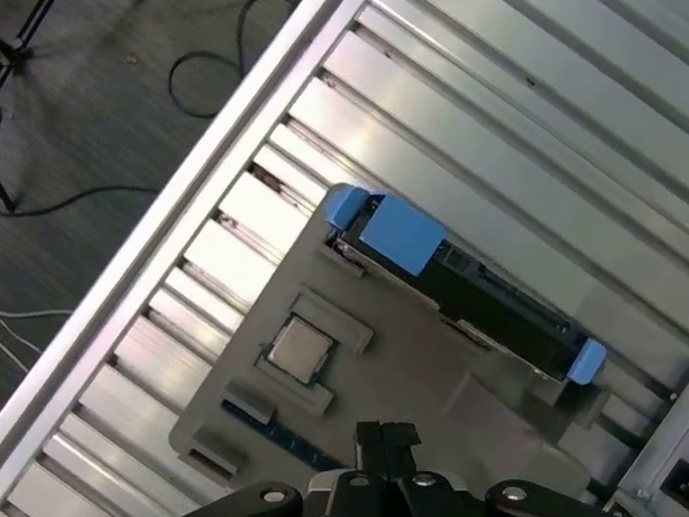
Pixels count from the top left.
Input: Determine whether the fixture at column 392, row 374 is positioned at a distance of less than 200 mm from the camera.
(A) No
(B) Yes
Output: (A)
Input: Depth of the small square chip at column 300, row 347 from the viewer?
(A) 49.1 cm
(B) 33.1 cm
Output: (B)
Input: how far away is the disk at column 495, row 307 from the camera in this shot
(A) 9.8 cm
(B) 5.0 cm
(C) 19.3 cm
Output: (C)
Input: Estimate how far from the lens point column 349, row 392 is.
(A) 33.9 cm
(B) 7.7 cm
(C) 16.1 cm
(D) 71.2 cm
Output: (A)
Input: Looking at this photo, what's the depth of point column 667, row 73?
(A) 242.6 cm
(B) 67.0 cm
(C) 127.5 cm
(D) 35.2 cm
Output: (D)
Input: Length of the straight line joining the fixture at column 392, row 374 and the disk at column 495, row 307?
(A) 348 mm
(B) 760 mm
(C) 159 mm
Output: (C)
